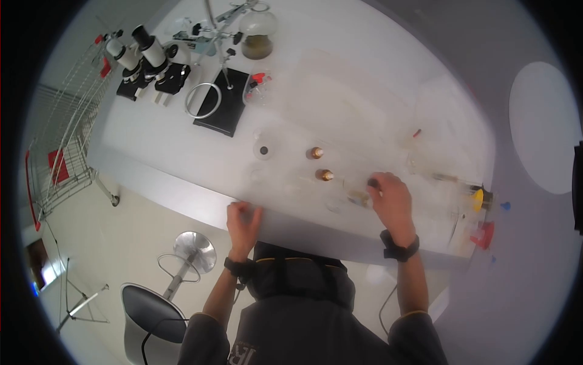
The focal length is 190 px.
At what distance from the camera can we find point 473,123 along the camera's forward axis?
44.4cm

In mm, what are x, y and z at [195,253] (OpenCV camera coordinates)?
(-859, 509, 1234)

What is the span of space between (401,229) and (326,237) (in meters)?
0.307

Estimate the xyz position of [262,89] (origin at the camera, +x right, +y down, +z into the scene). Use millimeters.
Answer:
(-114, -277, 460)

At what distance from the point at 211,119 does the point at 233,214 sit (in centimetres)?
33.8

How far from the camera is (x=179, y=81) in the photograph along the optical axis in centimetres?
32.7

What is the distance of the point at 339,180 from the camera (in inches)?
21.76

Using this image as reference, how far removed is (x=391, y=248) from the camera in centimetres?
33.8

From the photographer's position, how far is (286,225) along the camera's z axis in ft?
1.810

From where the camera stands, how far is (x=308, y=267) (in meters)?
0.518

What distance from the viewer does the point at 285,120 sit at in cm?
48.5

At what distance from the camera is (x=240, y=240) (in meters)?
0.416

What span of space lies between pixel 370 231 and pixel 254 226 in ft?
1.319

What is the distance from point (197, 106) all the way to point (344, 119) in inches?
16.80

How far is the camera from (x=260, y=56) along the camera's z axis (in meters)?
0.442

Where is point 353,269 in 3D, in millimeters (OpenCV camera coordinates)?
(457, 749, 1581)
